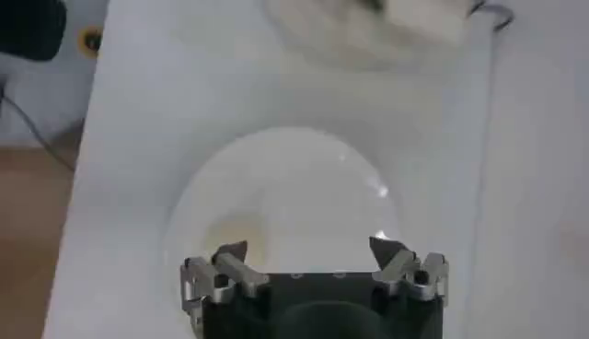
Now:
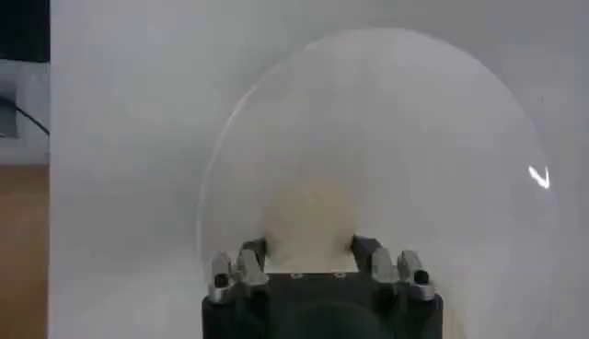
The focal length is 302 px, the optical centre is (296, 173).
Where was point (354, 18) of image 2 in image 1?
[287, 118]
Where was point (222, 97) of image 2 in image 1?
[192, 156]
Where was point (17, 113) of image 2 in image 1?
[4, 101]
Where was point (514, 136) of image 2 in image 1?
[377, 207]
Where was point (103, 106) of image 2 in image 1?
[113, 152]
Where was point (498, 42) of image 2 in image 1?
[379, 145]
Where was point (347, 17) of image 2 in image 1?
[282, 116]
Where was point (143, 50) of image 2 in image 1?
[145, 119]
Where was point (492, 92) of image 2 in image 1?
[366, 178]
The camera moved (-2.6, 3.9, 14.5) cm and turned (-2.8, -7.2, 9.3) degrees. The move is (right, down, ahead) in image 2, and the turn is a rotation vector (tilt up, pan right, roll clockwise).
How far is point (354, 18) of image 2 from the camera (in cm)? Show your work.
In image 1: (287, 118)
Lens distortion: small
Without the rotation = (287, 118) rotated by (2.8, 7.2, -9.3) degrees = (315, 102)
Disparity in y = 102 - 18 = 84 px
Pixels from centre = 102 - 173 = -71 px
Depth = (focal length * move down - pixels from centre * move ahead) / disparity = (302 * 3.9 - (-71) * 14.5) / 84 = (1177.8 - (-1029.5)) / 84 = 2207.3 / 84 = 26.3 cm
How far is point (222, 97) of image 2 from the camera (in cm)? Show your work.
In image 1: (192, 156)
Lens distortion: small
Without the rotation = (192, 156) rotated by (2.8, 7.2, -9.3) degrees = (230, 156)
Disparity in y = 156 - 97 = 59 px
Pixels from centre = 156 - 173 = -17 px
Depth = (focal length * move down - pixels from centre * move ahead) / disparity = (302 * 3.9 - (-17) * 14.5) / 59 = (1177.8 - (-246.5)) / 59 = 1424.3 / 59 = 24.1 cm
